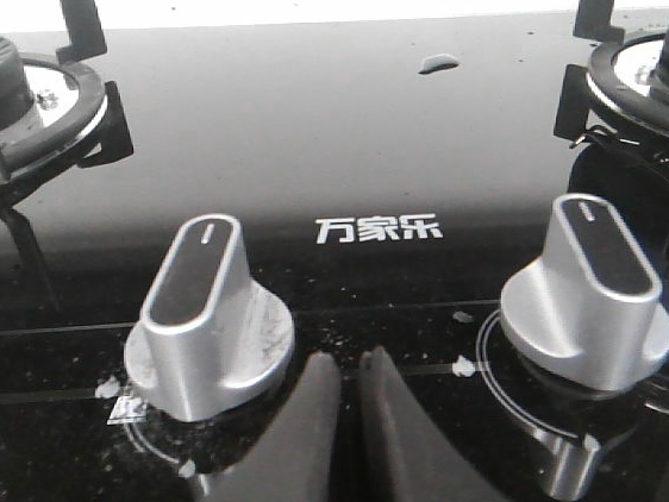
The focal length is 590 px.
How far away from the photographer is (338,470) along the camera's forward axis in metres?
0.109

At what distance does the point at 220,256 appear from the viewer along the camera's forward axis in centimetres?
14.9

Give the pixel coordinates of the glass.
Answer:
(436, 64)

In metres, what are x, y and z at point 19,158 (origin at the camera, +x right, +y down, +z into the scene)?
(-0.139, -0.041, 0.265)

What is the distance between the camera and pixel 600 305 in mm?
132

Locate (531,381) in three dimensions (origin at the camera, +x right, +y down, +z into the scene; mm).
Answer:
(54, 35, 161)

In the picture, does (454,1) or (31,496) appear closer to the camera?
(31,496)

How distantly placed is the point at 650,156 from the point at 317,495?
241 millimetres

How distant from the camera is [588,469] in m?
0.141

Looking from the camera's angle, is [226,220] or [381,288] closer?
[226,220]

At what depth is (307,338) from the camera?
17.9cm

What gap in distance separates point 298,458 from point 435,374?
0.095 m

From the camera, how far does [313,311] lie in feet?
0.620

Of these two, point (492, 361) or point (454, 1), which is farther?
point (454, 1)

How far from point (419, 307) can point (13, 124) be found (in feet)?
0.765

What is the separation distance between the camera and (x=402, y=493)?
0.229ft

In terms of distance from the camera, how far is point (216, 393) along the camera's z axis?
0.141 meters

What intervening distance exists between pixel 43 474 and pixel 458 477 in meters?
0.117
